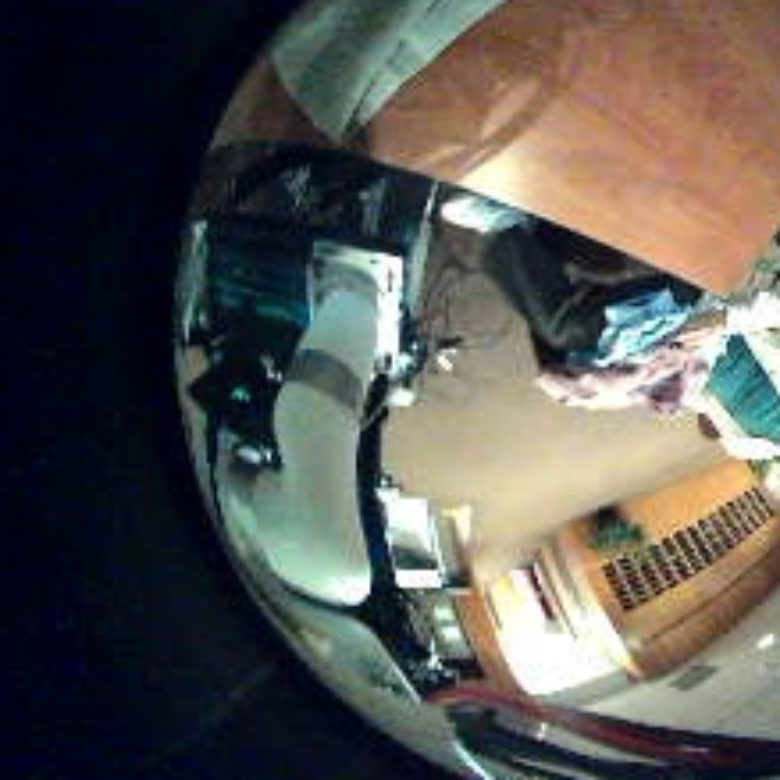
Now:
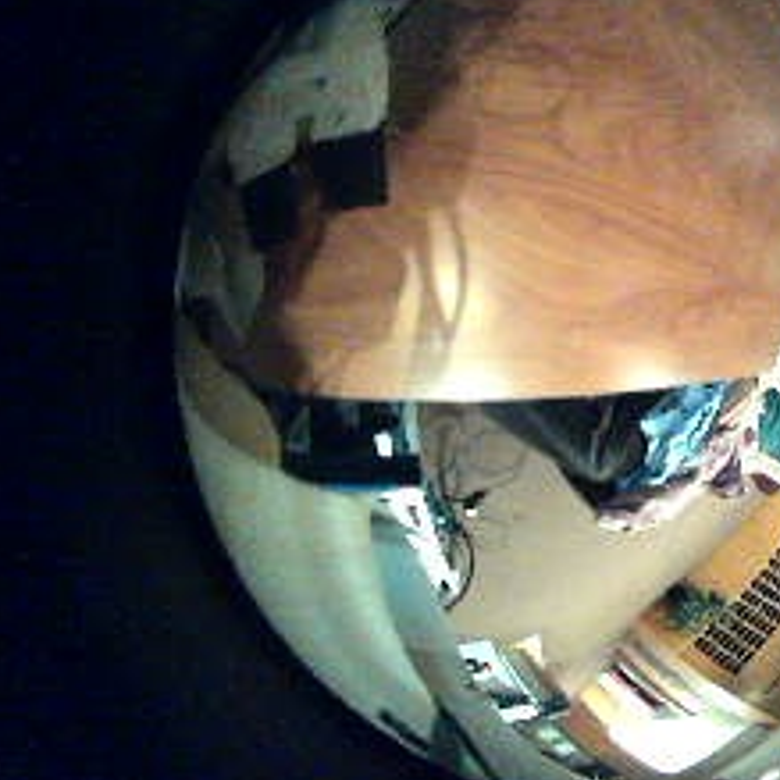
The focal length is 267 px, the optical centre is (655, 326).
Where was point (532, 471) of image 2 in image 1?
[509, 345]
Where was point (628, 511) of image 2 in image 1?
[566, 377]
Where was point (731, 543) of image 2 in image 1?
[674, 488]
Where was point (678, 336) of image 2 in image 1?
[621, 200]
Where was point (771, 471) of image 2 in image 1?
[714, 415]
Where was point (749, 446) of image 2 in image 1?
[696, 375]
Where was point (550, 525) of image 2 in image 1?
[512, 402]
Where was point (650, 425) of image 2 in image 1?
[612, 313]
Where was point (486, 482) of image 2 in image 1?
[467, 337]
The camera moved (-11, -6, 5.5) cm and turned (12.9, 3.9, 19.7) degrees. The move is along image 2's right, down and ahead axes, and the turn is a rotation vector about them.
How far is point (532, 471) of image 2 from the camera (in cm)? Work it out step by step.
Match in image 1: (509, 345)
Lens distortion: too large to triangulate
Depth by eye ≈ 104.7 cm
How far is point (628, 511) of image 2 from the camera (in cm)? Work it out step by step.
Match in image 1: (566, 377)
Lens distortion: too large to triangulate
Depth by eye ≈ 46.4 cm
